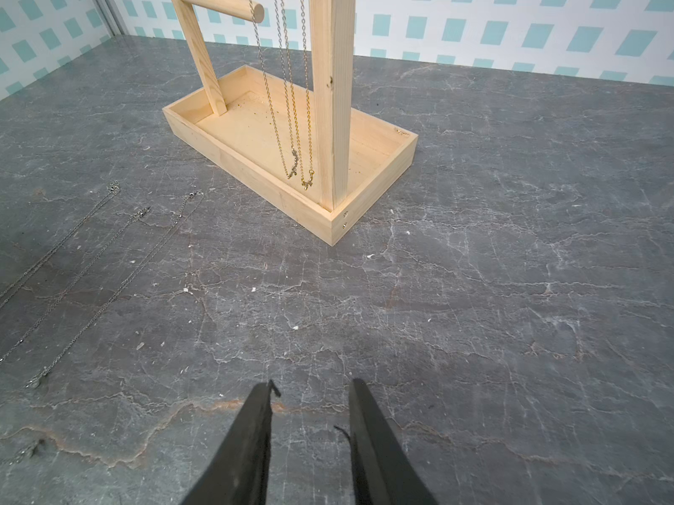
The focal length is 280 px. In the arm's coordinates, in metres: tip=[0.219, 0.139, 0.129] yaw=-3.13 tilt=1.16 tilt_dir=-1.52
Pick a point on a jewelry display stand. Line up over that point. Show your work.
Jewelry display stand: pixel (252, 174)
Spot straight below the gripper: (324, 450)
Offset right in the picture ~ -0.074 m
Offset up in the picture ~ 0.238 m
Picture right, in the arm's axes = (cos(yaw), sin(yaw)) = (cos(-3.13), sin(-3.13)) = (-1.000, -0.012)
Picture up, in the arm's axes = (-sin(yaw), cos(yaw)) = (0.012, -1.000)
Move = offset right * picture right + offset up * picture up = -0.074 * (-1.000, -0.012) + 0.238 * (0.012, -1.000) = (0.077, -0.237) m
New position = tip + move = (0.219, 0.139) + (0.077, -0.237) = (0.296, -0.098) m
Length of the move = sqrt(0.077**2 + (-0.237)**2) = 0.249 m
Lined up already (within 0.02 m)? 0.249 >= 0.02, so no
